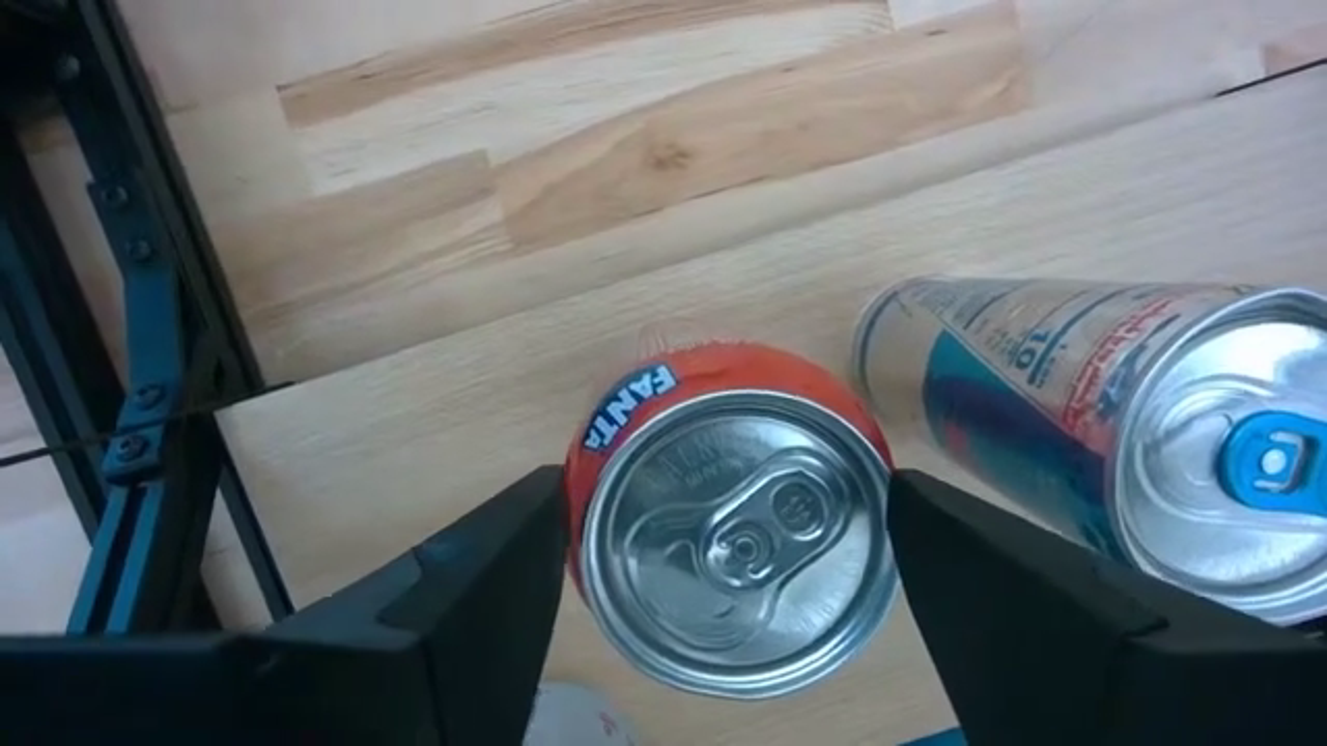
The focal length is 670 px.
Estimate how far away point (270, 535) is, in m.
0.231
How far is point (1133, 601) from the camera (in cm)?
6.4
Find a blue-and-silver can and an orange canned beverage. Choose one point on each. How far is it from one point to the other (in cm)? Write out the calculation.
Blue-and-silver can: at (1122, 400), depth ≈ 10.4 cm
Orange canned beverage: at (730, 560), depth ≈ 11.0 cm
Difference in the image plane ≈ 6.6 cm
Depth difference = 11.0 − 10.4 = 0.6 cm
Distance = √(difference in the image plane² + depth difference²) = √(6.6² + 0.6²) = 6.6 cm
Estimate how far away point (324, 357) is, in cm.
26.9
